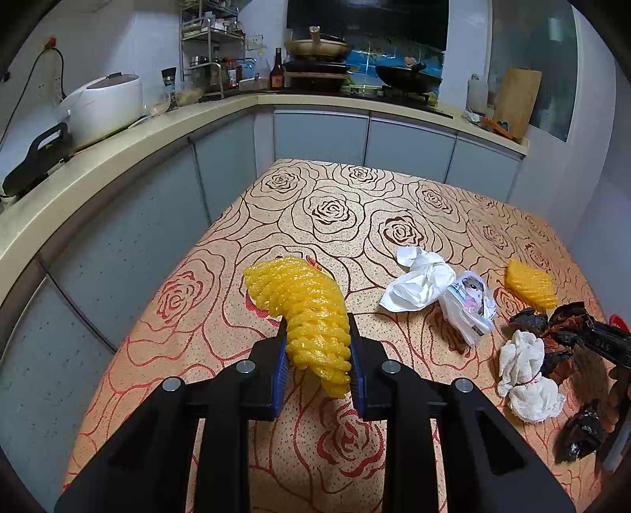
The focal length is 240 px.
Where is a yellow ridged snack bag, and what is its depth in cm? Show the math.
Position in the image: (286, 285)
Opposite edges: (287, 337), (344, 301)
Span in the image = sqrt((344 - 287)^2 + (337 - 301)^2) = 67 px
Actual span ≈ 2.8 cm
Distance = focal length * actual span / span in the image = 240 * 2.8 / 67 = 10.0 cm
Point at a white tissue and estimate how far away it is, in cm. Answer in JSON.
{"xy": [419, 287], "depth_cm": 18.4}
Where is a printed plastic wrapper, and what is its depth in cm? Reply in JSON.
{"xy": [467, 303], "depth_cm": 15.8}
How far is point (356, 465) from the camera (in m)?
0.112
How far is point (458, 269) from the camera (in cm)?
24.8
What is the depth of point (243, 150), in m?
0.787
